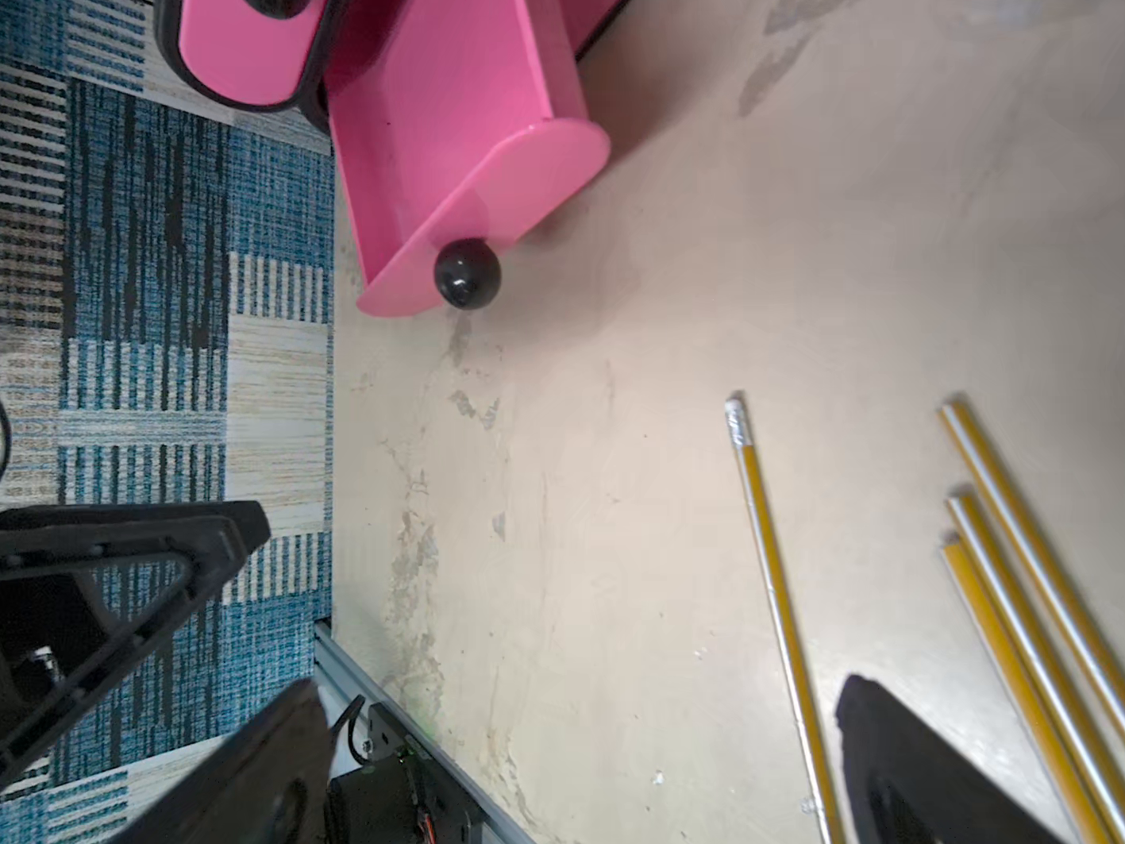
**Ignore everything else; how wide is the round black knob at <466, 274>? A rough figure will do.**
About 30 millimeters, judging by the image.

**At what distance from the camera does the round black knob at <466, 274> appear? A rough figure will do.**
Somewhere near 240 millimeters.

